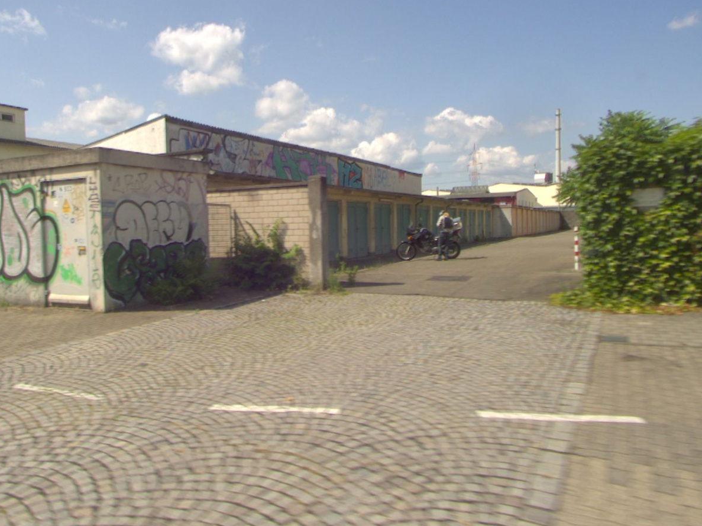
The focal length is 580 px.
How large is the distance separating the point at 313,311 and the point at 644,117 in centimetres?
2218

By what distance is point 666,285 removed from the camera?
9.61 meters

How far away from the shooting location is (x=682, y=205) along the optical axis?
9.45m

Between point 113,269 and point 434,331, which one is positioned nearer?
point 434,331

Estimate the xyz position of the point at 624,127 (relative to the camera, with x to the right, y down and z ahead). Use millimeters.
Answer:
(11303, -5498, 26090)

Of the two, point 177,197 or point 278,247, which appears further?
point 278,247

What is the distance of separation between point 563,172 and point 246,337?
78.3 feet

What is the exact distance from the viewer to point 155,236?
10427mm

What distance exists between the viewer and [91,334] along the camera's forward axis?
305 inches

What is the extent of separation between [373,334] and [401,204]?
1954 centimetres

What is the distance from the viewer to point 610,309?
9.49 metres

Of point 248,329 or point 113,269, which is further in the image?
point 113,269

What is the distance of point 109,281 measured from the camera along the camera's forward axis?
9422 mm

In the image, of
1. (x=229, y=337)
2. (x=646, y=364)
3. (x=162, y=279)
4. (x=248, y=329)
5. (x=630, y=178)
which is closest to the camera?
(x=646, y=364)

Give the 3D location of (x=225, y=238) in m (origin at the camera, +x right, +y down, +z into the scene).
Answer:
(-2.88, -0.54, 13.02)

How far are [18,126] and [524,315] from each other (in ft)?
130

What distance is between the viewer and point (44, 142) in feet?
138

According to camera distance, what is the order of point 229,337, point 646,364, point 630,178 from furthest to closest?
point 630,178
point 229,337
point 646,364

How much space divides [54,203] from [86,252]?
44.0 inches

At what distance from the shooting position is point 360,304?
33.8 feet

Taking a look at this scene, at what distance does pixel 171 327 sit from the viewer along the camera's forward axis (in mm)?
8329

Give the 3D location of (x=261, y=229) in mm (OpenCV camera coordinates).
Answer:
(-2006, -725, 12685)

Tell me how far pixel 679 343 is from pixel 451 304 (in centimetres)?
371
